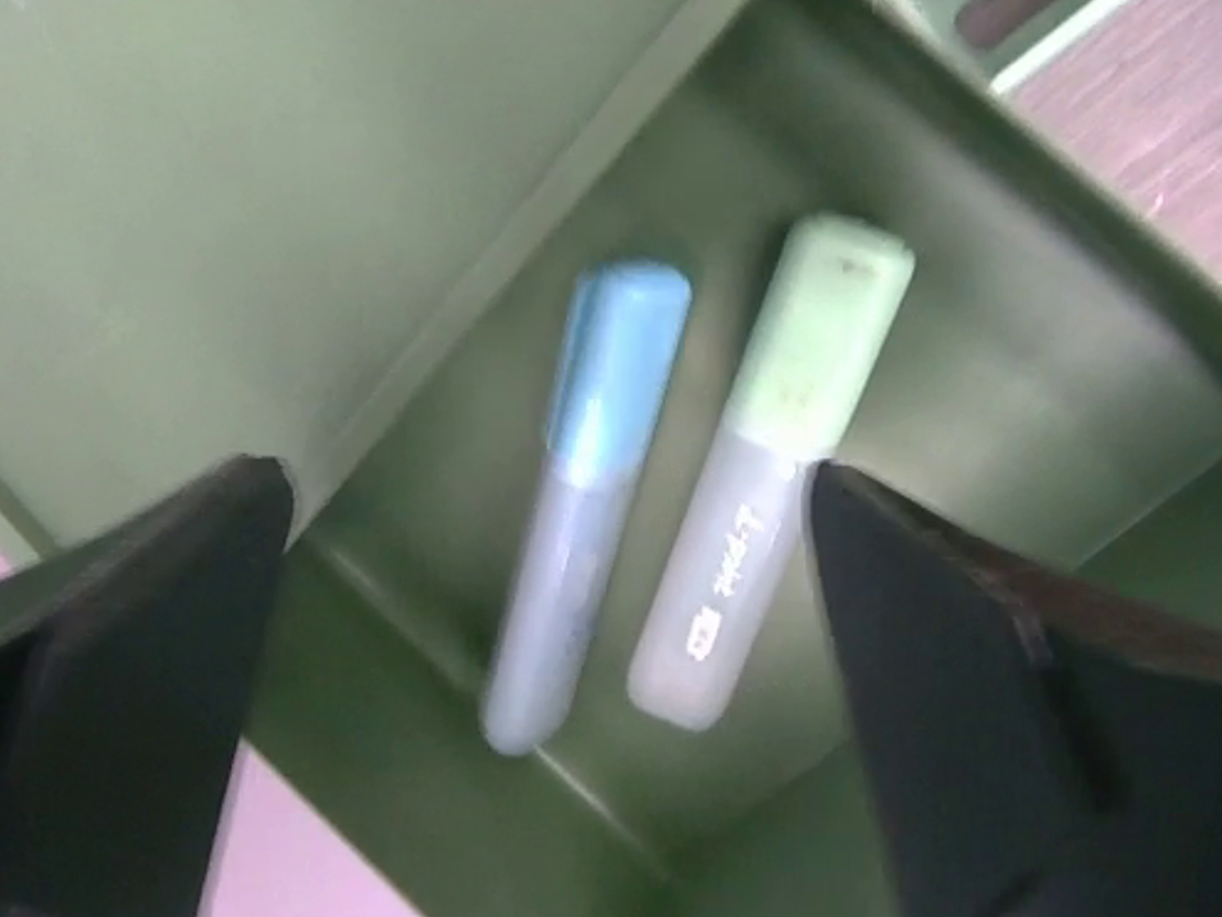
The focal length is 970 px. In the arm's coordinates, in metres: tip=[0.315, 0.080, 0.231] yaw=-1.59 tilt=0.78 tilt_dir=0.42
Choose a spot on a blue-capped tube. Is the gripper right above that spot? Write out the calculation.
Blue-capped tube: at (629, 304)
Spot straight below the gripper: (651, 409)
Gap right in the image ≈ -0.002 m
Gap up in the image ≈ 0.022 m
Image right, in the arm's axes = (cos(yaw), sin(yaw)) = (cos(-1.59), sin(-1.59)) = (-0.019, -1.000)
Image up, in the arm's axes = (-sin(yaw), cos(yaw)) = (1.000, -0.019)
Move = gap right * image right + gap up * image up = -0.002 * (-0.019, -1.000) + 0.022 * (1.000, -0.019) = (0.022, 0.002) m
Target = tip + move = (0.315, 0.080) + (0.022, 0.002) = (0.337, 0.082) m
Distance to move = sqrt(0.022^2 + 0.002^2) = 0.022 m
Lined up (within 0.02 m)? 0.022 >= 0.02, so no
